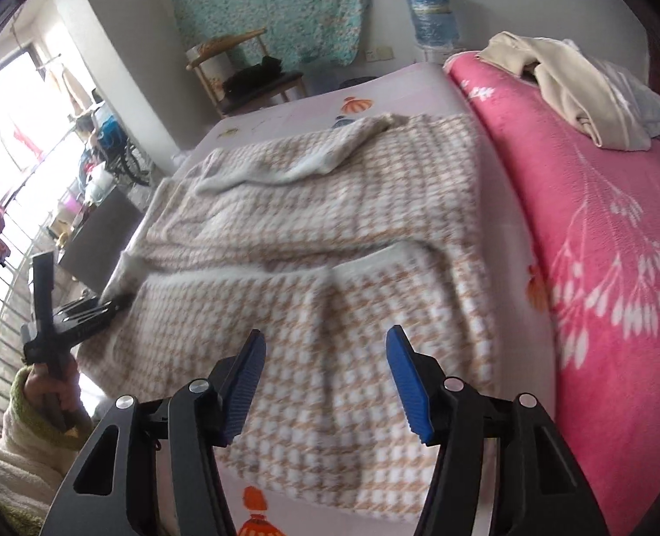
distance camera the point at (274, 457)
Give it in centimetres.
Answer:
about 13.2 cm
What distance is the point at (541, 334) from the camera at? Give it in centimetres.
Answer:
about 13.0 cm
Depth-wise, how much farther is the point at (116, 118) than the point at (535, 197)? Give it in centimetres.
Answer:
about 92.9 cm
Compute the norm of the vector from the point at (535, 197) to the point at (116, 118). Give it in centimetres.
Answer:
about 203.6 cm
